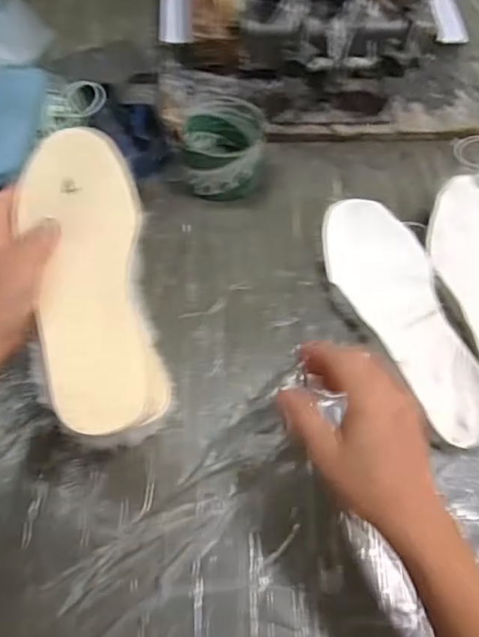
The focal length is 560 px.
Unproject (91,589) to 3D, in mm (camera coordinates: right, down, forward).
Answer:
(-106, 194, 390)

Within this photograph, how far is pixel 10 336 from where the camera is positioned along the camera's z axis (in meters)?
0.375

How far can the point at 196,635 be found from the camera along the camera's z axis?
0.379m

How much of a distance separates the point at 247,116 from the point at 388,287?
21.9cm

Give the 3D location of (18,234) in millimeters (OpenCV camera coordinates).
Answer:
(-161, -61, 407)

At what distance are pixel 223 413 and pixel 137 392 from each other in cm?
10.6

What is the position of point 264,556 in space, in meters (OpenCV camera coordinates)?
(0.018, 0.175, 0.406)

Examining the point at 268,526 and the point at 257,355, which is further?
the point at 257,355

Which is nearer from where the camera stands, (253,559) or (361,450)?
(361,450)

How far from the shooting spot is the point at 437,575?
308 millimetres

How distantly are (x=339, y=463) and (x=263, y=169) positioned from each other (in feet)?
1.175

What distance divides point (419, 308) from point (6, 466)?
0.372 meters

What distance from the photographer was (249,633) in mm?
382

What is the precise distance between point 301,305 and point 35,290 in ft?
0.779

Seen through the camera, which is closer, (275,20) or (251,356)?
(251,356)

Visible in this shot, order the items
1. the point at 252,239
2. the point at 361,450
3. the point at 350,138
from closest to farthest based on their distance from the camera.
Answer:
the point at 361,450
the point at 252,239
the point at 350,138

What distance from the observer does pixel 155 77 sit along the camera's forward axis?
65.5cm

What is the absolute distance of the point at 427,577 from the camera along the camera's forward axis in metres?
0.308

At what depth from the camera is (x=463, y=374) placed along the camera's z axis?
467 mm

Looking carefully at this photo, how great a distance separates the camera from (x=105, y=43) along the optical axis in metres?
0.689

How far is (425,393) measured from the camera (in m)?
0.465

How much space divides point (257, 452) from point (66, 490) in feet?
0.498

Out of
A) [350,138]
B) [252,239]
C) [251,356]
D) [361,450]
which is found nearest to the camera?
[361,450]
